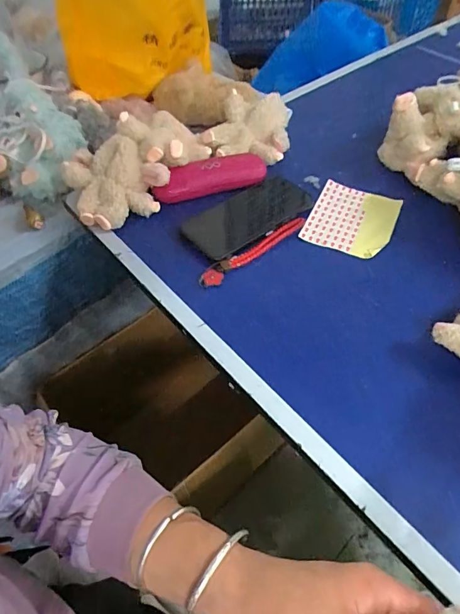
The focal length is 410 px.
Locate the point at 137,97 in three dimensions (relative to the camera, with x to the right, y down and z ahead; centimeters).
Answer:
(-14.9, -33.6, 65.8)

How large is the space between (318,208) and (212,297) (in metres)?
0.188

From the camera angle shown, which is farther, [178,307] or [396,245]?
[396,245]

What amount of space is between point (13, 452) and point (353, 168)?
524mm

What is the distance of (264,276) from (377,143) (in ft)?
0.988

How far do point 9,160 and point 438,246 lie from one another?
0.565 meters

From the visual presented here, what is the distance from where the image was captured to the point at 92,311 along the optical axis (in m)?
0.642

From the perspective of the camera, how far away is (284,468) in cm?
85.4

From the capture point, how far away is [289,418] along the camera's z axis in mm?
357

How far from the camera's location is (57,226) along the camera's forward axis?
567mm

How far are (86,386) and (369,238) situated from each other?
0.549 m

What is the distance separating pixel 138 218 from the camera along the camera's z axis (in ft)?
1.693

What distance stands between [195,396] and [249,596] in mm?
683

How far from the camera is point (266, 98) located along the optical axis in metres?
0.609

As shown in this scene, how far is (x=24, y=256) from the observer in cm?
52.1

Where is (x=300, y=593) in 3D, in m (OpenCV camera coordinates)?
(0.040, 0.162, 0.232)

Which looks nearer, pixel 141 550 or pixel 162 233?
pixel 141 550

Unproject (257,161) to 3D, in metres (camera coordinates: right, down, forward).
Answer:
(0.038, -0.198, 0.559)

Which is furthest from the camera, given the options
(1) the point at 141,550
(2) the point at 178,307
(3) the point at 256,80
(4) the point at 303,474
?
(3) the point at 256,80

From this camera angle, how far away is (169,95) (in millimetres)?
633

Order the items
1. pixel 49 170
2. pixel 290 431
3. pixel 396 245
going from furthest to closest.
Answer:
1. pixel 49 170
2. pixel 396 245
3. pixel 290 431

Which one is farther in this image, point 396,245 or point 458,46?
point 458,46

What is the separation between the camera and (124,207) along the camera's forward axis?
1.601 feet
